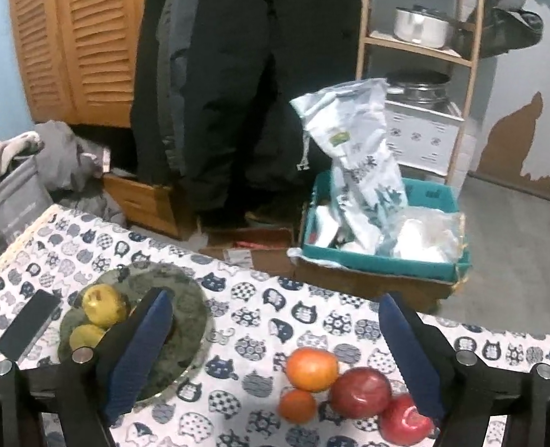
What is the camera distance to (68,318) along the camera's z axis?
1.270 feet

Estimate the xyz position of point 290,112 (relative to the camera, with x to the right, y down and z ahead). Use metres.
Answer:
(0.033, -0.227, 0.605)

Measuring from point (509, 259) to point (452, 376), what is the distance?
4.347 ft

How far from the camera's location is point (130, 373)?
0.08m

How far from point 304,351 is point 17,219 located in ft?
2.35

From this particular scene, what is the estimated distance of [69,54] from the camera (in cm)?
70.8

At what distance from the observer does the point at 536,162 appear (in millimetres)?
1246

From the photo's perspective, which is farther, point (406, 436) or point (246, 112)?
point (246, 112)

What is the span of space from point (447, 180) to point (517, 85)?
993 mm

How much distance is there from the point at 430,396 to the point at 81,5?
3.422 feet

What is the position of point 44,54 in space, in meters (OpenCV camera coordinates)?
(-0.814, -0.586, 0.734)

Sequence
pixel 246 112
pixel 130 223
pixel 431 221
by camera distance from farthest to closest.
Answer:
pixel 130 223
pixel 246 112
pixel 431 221

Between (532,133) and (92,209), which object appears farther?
(532,133)

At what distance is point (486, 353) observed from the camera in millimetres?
357

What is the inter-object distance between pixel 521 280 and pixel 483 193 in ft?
1.98

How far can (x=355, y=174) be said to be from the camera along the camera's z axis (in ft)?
1.89

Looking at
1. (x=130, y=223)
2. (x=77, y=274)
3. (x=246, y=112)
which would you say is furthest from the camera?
(x=130, y=223)

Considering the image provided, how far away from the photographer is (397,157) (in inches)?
29.30

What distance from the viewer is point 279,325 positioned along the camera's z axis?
42.5 cm

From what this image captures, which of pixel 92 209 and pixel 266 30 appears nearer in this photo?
pixel 266 30

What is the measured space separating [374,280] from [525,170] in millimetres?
1472

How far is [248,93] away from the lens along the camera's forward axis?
57.2cm

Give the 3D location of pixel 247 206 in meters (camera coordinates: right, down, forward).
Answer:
(-0.093, -0.057, 1.022)
